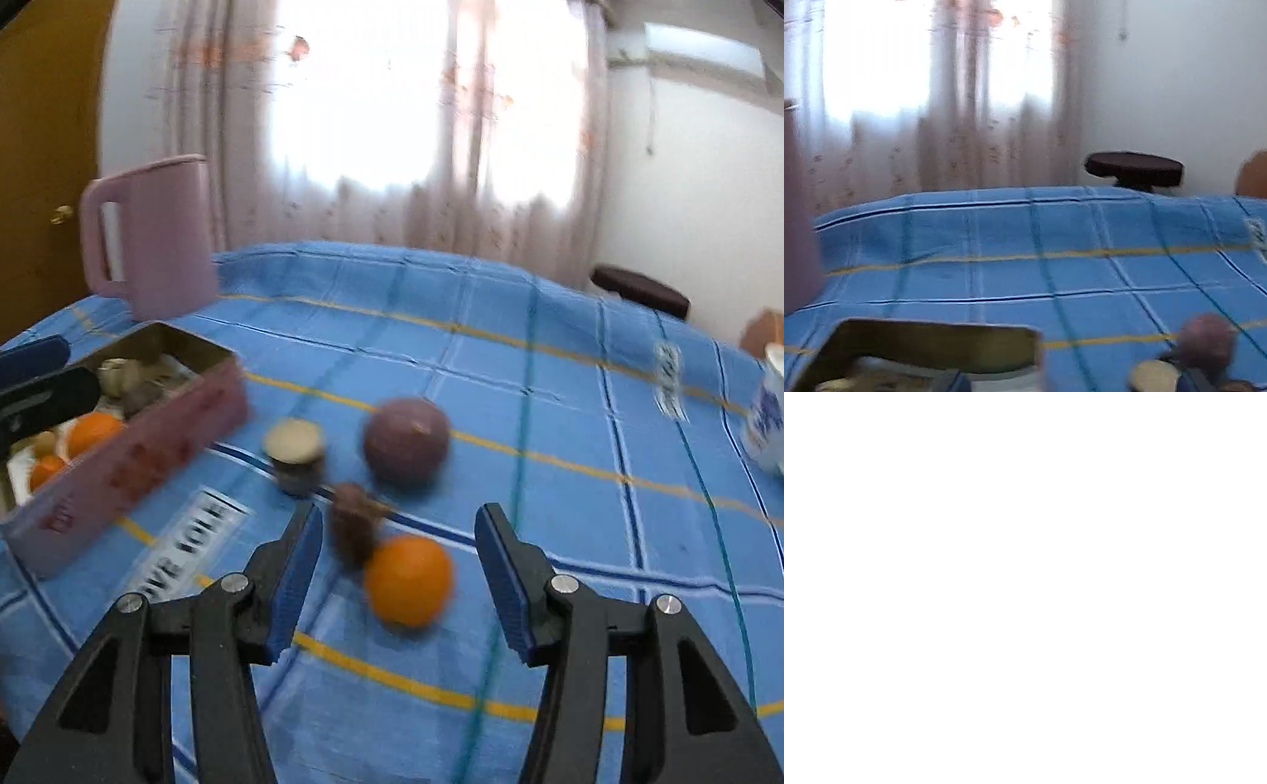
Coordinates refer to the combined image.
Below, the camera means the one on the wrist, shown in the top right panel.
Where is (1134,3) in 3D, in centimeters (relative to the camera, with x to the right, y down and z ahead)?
(71.2, -142.9, 234.9)

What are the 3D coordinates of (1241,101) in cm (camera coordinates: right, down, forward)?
(141.9, -72.0, 217.1)

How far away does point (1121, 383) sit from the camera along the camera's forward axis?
0.738 ft

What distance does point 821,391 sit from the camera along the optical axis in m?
0.177

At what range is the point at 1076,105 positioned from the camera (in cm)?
251.1

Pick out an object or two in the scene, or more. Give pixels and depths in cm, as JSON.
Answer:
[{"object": "dark stool", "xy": [1135, 169], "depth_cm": 206.0}, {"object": "open tin", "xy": [938, 336], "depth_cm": 23.0}]

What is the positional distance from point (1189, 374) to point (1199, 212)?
410 mm

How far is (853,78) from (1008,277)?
3.269 ft

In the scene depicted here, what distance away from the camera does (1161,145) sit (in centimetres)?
248.2

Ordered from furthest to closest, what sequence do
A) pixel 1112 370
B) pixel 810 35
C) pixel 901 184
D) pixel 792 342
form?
1. pixel 901 184
2. pixel 810 35
3. pixel 792 342
4. pixel 1112 370

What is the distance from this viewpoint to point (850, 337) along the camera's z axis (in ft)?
0.764

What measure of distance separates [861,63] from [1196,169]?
85.45 inches

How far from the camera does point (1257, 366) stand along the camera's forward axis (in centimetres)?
22.7

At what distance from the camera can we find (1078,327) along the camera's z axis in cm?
29.4

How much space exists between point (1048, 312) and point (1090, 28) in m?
2.609

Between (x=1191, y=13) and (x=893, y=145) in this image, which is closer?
(x=893, y=145)

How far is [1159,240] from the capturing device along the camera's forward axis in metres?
0.440

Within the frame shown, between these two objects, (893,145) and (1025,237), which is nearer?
(1025,237)
